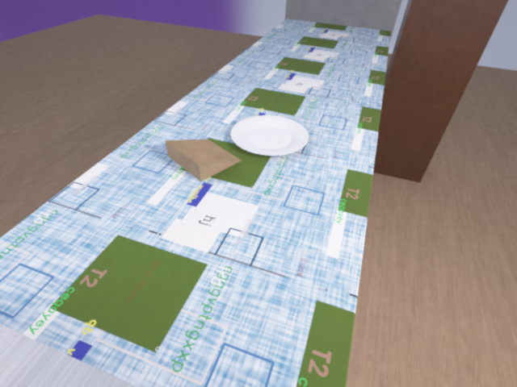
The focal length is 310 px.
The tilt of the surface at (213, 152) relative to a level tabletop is 20 deg.
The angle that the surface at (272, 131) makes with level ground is 0 deg.
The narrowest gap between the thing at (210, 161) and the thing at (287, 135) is 1.0 inches.
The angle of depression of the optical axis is 41 deg.
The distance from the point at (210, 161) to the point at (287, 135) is 9.7 inches.
